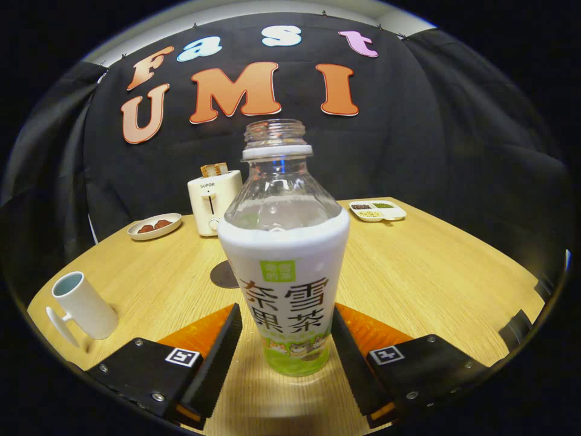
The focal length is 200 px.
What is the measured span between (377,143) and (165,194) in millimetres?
923

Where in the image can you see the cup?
(83, 306)

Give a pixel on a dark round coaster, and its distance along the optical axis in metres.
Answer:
(224,275), 0.312 metres

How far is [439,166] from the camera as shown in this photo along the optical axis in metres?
0.720

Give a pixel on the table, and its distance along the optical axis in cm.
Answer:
[425,272], 25.2 cm

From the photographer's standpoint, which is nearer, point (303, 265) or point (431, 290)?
point (303, 265)

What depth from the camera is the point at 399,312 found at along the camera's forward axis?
0.189 metres

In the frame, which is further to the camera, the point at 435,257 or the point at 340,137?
the point at 340,137

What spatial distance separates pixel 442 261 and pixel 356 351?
0.305 meters

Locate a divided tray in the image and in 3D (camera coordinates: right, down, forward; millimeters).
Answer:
(377,210), at (253, -27, 541)

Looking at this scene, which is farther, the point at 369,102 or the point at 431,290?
the point at 369,102

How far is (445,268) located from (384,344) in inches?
10.76

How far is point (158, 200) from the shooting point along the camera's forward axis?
0.745m

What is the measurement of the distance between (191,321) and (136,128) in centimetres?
97.1

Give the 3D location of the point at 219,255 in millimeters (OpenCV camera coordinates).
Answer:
(-147, 89, 386)

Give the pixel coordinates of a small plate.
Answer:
[155, 226]

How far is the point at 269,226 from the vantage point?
7.8cm

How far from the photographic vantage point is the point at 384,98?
63.0 centimetres

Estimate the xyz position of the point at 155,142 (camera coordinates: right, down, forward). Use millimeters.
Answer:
(-579, -385, 657)

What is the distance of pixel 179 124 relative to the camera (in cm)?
63.6

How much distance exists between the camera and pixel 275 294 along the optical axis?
0.280ft

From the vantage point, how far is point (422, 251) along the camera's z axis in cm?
31.6

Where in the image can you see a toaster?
(213, 200)
